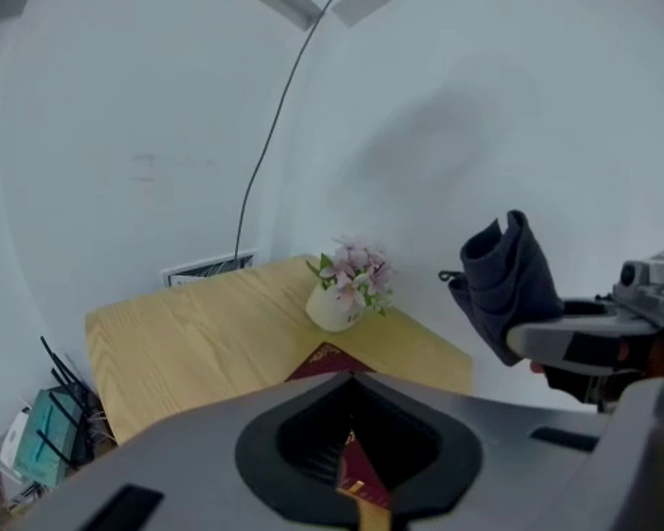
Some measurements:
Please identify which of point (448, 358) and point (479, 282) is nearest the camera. point (479, 282)
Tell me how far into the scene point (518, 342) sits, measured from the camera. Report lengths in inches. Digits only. 3.7
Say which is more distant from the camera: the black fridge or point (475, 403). Not in this picture
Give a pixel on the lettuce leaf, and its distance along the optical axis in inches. Not found
